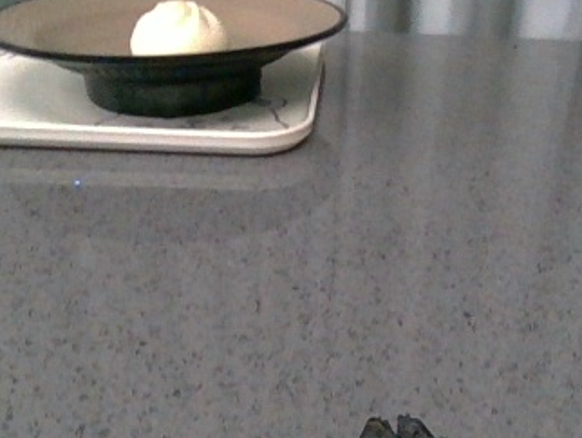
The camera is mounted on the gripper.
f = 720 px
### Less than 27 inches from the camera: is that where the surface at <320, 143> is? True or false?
True

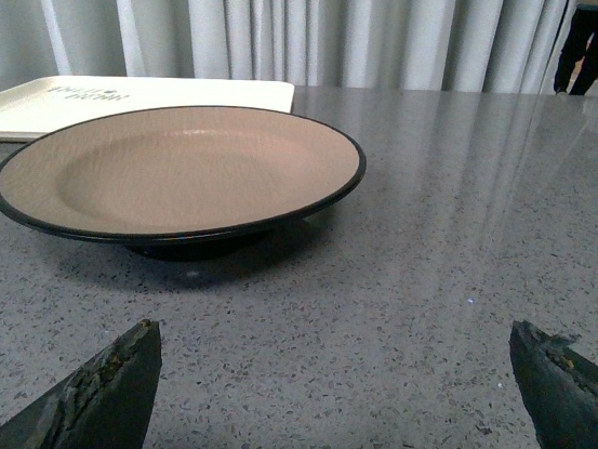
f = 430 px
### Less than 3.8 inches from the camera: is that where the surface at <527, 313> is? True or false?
False

